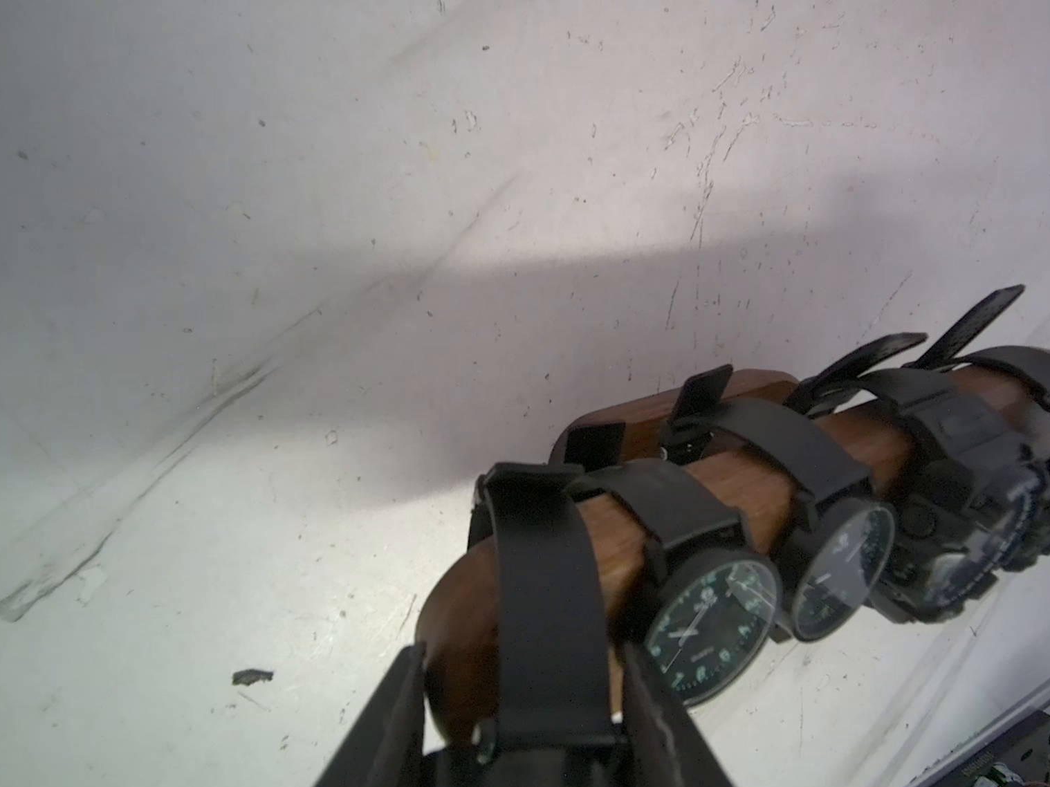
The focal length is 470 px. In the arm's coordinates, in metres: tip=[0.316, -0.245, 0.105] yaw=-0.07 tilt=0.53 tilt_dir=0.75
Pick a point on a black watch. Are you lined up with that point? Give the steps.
Black watch: pixel (541, 573)
Spot straight below the gripper: (527, 673)
Error right in the picture ≈ -0.004 m
Error up in the picture ≈ 0.027 m
Picture right, in the arm's axes = (cos(yaw), sin(yaw)) = (cos(-0.07), sin(-0.07)) = (0.998, -0.070)
Picture up, in the arm's axes = (-sin(yaw), cos(yaw)) = (0.070, 0.998)
Move = error right × picture right + error up × picture up = -0.004 × (0.998, -0.070) + 0.027 × (0.070, 0.998) = (-0.002, 0.027) m
Target = tip + move = (0.316, -0.245) + (-0.002, 0.027) = (0.314, -0.218) m
Distance to move = √((-0.002)² + 0.027²) = 0.027 m
Lined up (within 0.02 m)? 0.027 ≥ 0.02, so no
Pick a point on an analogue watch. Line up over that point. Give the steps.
Analogue watch: pixel (712, 626)
Spot straight below the gripper: (527, 673)
Error right in the picture ≈ 0.033 m
Error up in the picture ≈ 0.009 m
Picture right, in the arm's axes = (cos(yaw), sin(yaw)) = (cos(-0.07), sin(-0.07)) = (0.998, -0.070)
Picture up, in the arm's axes = (-sin(yaw), cos(yaw)) = (0.070, 0.998)
Move = error right × picture right + error up × picture up = 0.033 × (0.998, -0.070) + 0.009 × (0.070, 0.998) = (0.034, 0.007) m
Target = tip + move = (0.316, -0.245) + (0.034, 0.007) = (0.350, -0.238) m
Distance to move = √(0.034² + 0.007²) = 0.035 m
Lined up before the move (within 0.02 m)? 0.035 ≥ 0.02, so no
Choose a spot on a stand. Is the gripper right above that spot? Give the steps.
Stand: pixel (761, 489)
Spot straight below the gripper: (527, 673)
Error right in the picture ≈ 0.056 m
Error up in the picture ≈ 0.031 m
Picture right, in the arm's axes = (cos(yaw), sin(yaw)) = (cos(-0.07), sin(-0.07)) = (0.998, -0.070)
Picture up, in the arm's axes = (-sin(yaw), cos(yaw)) = (0.070, 0.998)
Move = error right × picture right + error up × picture up = 0.056 × (0.998, -0.070) + 0.031 × (0.070, 0.998) = (0.058, 0.027) m
Target = tip + move = (0.316, -0.245) + (0.058, 0.027) = (0.374, -0.218) m
Distance to move = √(0.058² + 0.027²) = 0.064 m
Lined up (within 0.02 m)? 0.064 ≥ 0.02, so no
